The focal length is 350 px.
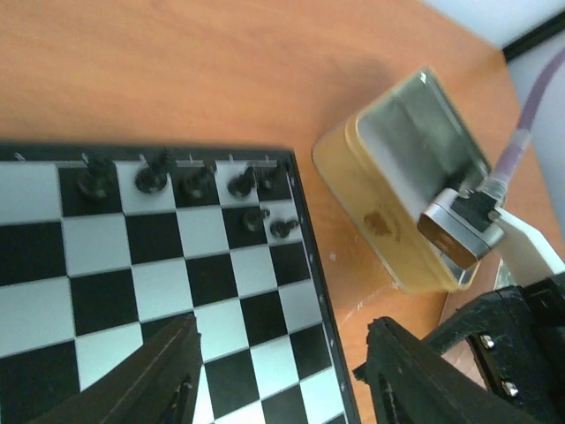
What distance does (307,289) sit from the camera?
0.855ft

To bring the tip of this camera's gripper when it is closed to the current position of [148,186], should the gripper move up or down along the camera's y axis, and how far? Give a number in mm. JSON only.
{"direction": "up", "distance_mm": 51}

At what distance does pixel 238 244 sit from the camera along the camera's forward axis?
239mm

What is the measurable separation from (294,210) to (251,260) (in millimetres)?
58

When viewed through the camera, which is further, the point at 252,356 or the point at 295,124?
the point at 295,124

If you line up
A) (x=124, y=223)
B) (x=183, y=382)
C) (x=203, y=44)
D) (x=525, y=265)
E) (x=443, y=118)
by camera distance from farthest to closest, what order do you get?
(x=443, y=118)
(x=203, y=44)
(x=124, y=223)
(x=525, y=265)
(x=183, y=382)

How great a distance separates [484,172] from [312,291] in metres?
0.285

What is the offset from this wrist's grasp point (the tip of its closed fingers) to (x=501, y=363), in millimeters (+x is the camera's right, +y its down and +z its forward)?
(101, 35, 63)

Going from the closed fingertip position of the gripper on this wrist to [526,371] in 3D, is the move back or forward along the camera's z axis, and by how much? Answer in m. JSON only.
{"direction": "forward", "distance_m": 0.058}

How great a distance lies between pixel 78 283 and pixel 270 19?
0.304m

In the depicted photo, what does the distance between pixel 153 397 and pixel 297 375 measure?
0.185m

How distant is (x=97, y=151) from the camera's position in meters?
0.207

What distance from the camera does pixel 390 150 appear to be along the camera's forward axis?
39.2 cm

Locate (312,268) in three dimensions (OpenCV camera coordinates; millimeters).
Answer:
(25, 43, 269)

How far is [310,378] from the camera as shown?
0.786ft

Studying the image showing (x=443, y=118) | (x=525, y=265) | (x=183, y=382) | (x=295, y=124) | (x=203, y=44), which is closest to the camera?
(x=183, y=382)

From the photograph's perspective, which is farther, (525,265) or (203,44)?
(203,44)

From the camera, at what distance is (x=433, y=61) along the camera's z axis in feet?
1.714

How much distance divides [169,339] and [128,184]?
155mm

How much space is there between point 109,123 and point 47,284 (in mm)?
113

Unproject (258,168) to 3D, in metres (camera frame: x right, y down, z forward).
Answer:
(-0.017, -0.034, 0.267)

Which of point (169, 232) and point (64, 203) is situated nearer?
point (64, 203)

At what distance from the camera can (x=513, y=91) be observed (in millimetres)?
672

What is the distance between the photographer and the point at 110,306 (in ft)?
0.612

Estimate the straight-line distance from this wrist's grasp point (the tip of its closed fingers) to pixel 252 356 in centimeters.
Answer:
14.0

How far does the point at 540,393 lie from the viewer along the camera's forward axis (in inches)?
5.85

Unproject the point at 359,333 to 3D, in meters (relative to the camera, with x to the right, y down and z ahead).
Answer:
(0.069, 0.103, 0.296)
